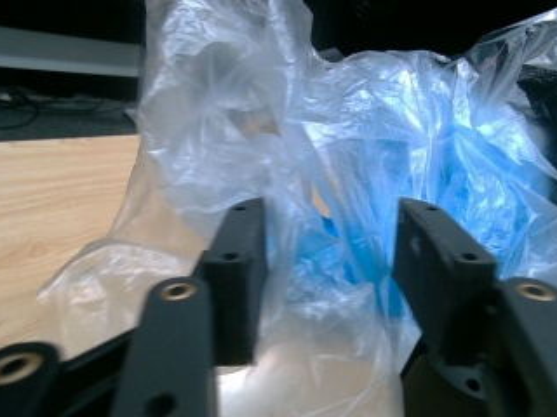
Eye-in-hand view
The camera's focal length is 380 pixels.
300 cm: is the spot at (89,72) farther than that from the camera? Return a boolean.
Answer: False
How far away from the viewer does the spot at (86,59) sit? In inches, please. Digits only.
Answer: 63.0
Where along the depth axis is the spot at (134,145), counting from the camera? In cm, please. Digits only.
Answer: 47.5
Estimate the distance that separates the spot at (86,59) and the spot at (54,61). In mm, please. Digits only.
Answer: 118
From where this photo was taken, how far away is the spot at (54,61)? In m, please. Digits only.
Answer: 1.529
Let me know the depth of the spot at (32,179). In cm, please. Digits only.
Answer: 36.7
